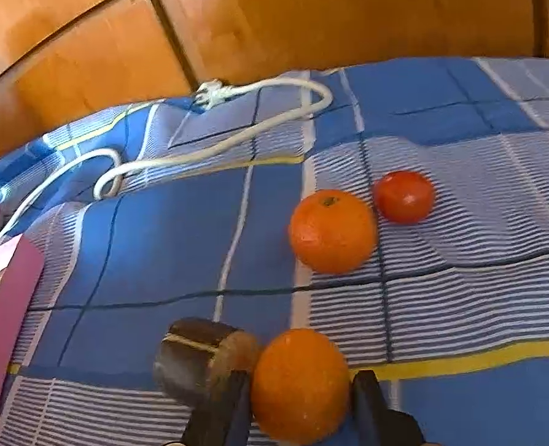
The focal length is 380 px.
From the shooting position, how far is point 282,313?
16.4cm

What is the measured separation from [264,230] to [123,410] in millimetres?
118

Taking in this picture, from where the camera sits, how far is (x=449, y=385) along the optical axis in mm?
114

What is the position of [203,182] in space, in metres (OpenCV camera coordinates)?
(-0.049, -0.028, 0.257)

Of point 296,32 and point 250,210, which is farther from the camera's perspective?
point 296,32

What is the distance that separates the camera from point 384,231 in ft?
0.595

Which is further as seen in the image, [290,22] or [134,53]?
[134,53]

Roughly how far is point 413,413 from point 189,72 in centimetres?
39.7

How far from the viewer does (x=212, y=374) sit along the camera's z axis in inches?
4.45

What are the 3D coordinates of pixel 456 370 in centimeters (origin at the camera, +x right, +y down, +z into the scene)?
(6.6, 5.2, 11.7)

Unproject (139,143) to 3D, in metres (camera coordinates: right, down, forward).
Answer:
(-0.138, -0.084, 0.365)

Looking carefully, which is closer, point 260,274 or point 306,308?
point 306,308

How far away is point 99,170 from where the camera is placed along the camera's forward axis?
0.363m

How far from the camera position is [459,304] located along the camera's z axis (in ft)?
0.452

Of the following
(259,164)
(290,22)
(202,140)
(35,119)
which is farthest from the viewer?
(35,119)

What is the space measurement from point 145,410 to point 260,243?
0.103 meters

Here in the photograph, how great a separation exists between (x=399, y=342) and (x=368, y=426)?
0.054 meters

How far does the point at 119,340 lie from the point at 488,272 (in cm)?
18.1

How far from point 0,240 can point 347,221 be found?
379mm

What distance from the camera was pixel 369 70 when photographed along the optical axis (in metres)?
0.328

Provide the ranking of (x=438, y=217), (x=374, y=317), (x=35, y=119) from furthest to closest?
(x=35, y=119) > (x=438, y=217) > (x=374, y=317)

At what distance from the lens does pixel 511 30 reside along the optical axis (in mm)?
310

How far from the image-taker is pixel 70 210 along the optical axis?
10.88 inches
